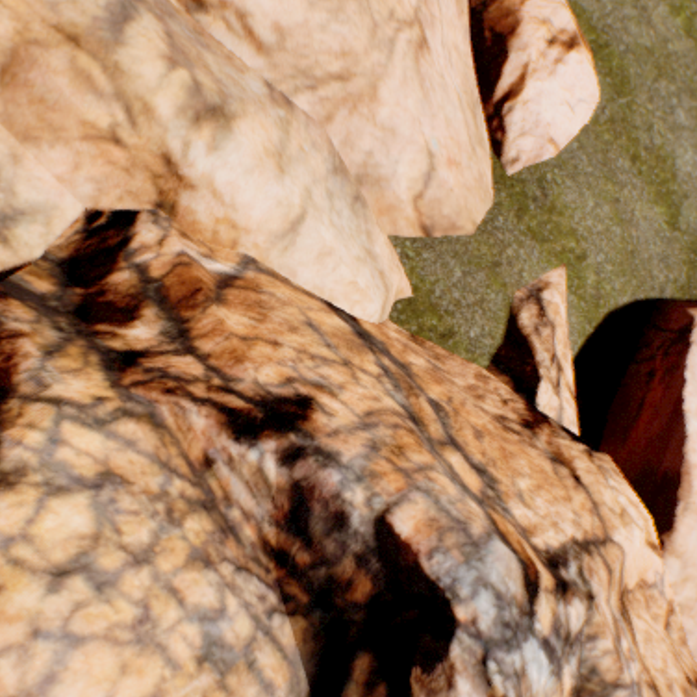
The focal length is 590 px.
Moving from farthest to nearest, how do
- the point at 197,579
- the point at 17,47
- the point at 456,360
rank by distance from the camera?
1. the point at 456,360
2. the point at 17,47
3. the point at 197,579

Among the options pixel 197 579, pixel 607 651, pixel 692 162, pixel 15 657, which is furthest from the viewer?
pixel 692 162

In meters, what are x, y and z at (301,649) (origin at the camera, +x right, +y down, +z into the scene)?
(-0.28, 1.79, 3.34)

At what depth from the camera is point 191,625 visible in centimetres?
292

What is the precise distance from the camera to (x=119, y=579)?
2.79 meters

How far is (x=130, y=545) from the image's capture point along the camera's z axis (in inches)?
116

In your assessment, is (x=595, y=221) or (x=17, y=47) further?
(x=595, y=221)

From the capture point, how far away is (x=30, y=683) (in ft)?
7.47

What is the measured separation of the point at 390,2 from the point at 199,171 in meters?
4.29

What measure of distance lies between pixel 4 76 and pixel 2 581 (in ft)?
12.5

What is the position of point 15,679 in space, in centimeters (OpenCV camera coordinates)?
(-134, 134, 227)

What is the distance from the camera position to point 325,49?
742cm

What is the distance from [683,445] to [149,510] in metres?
7.17

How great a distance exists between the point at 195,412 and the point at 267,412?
444mm

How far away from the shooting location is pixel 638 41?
38.0ft

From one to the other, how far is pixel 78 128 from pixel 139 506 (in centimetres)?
322

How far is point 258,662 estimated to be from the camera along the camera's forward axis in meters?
3.05

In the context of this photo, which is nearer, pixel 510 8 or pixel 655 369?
pixel 655 369

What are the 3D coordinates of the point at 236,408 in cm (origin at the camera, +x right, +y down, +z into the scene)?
(-69, 39, 361)

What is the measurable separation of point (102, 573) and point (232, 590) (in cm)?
82

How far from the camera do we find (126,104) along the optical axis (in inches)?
191

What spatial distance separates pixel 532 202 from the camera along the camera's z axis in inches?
361
